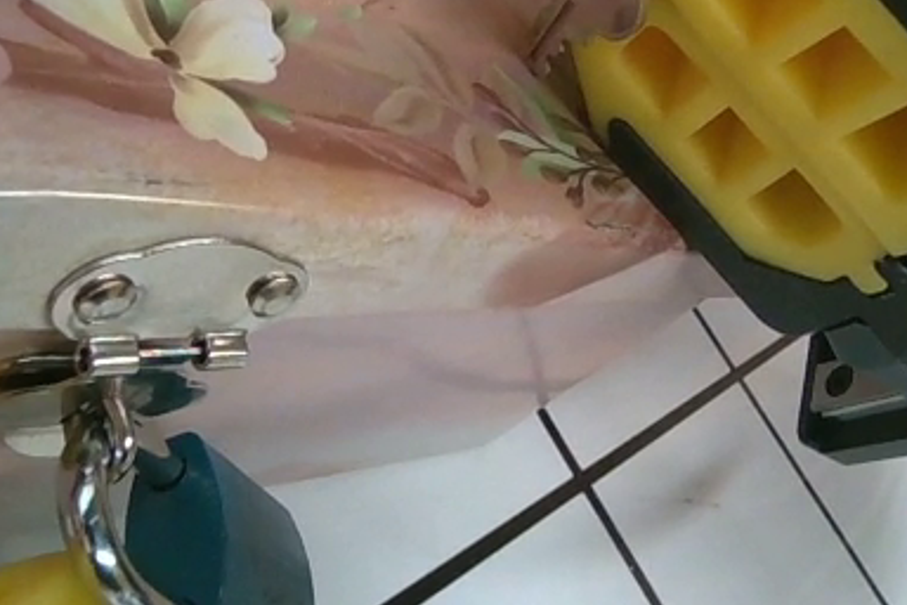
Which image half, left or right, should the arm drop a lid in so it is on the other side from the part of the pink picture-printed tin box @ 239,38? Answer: right
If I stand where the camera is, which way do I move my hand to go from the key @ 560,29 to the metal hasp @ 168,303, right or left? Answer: left
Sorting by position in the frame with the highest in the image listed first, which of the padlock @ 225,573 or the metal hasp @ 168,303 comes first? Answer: the metal hasp
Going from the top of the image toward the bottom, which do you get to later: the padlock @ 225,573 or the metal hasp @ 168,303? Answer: the padlock
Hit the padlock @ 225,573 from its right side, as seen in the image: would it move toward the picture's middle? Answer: no
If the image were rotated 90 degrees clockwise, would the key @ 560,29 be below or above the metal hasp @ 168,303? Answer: below
